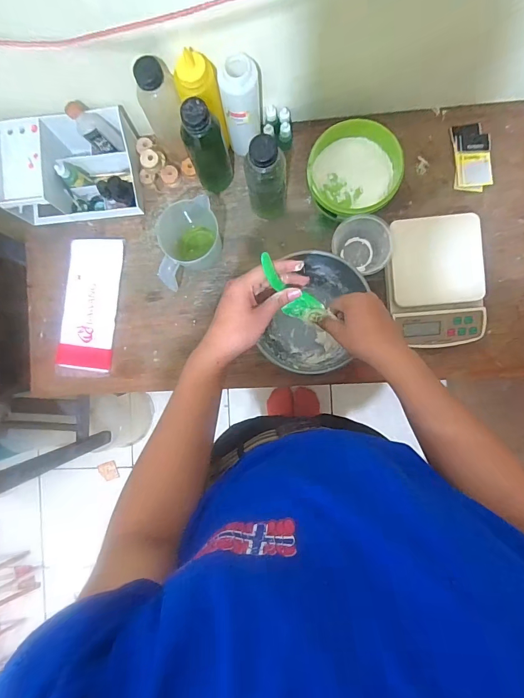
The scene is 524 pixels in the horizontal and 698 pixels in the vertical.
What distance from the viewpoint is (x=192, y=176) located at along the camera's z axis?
2.355 ft

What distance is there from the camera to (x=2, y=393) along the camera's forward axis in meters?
1.05

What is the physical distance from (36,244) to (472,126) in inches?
33.38

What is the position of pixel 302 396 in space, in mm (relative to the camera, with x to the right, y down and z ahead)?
(153, 182, 1393)

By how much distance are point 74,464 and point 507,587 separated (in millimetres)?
1447

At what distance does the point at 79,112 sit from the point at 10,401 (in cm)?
83.3

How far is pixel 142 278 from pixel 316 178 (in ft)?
1.25

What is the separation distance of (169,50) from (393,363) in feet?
1.80

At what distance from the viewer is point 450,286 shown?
0.64 metres

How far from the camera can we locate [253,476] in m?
0.39

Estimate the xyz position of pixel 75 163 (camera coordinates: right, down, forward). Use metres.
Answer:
(-0.348, -0.344, 0.697)

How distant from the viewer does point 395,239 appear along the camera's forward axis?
0.65m

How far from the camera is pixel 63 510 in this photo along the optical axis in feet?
4.96

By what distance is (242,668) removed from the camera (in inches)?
7.07

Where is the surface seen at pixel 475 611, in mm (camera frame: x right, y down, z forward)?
(113, 139, 193)

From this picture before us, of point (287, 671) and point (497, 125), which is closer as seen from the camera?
point (287, 671)

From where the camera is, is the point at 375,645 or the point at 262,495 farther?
the point at 262,495

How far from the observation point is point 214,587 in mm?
229

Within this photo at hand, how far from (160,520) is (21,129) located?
702mm

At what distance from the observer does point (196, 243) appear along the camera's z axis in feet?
2.34

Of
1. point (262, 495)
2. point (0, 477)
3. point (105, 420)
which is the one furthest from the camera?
point (105, 420)

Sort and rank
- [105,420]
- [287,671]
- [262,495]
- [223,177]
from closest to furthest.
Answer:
[287,671]
[262,495]
[223,177]
[105,420]
